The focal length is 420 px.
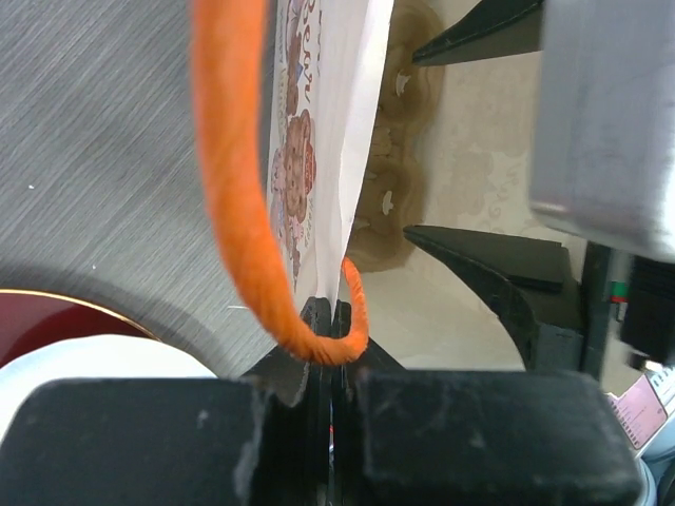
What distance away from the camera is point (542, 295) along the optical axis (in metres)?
0.133

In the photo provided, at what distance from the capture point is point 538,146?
0.064m

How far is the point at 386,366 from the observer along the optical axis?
85mm

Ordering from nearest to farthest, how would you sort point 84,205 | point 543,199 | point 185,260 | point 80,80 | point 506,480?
point 506,480 → point 543,199 → point 80,80 → point 84,205 → point 185,260

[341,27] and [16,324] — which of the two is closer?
[341,27]

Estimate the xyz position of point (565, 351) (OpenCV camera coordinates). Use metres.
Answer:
(0.063, 0.027, 0.114)

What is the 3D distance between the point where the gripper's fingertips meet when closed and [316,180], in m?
0.044

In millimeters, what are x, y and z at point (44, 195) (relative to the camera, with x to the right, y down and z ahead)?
(-220, -45, 307)

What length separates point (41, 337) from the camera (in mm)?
323

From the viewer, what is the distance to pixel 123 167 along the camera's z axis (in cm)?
32.0

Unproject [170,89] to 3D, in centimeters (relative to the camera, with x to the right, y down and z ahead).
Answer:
(-13.0, -12.8, 31.7)

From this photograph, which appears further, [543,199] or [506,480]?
[543,199]

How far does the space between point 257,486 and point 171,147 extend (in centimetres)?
33.6

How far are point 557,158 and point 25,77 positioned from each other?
13.93 inches

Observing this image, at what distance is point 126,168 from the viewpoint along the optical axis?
1.053ft

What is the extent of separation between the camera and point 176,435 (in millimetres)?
31

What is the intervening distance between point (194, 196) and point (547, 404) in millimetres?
345

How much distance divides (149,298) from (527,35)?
32.9cm

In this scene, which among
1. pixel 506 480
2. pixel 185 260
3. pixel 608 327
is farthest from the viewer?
pixel 185 260

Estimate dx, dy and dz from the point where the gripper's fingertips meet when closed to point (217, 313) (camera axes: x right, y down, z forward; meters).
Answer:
(-0.106, 0.035, 0.228)

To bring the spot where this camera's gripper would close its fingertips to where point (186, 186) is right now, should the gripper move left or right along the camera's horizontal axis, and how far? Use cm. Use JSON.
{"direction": "left", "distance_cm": 12.2}

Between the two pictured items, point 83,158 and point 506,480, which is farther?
point 83,158

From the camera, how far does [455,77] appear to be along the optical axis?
0.977 feet

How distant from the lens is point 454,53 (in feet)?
0.575

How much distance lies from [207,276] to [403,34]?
0.847 ft

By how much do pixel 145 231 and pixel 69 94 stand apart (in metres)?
0.111

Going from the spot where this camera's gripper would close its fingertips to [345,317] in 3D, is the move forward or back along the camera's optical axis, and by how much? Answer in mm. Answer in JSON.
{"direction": "back", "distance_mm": 30}
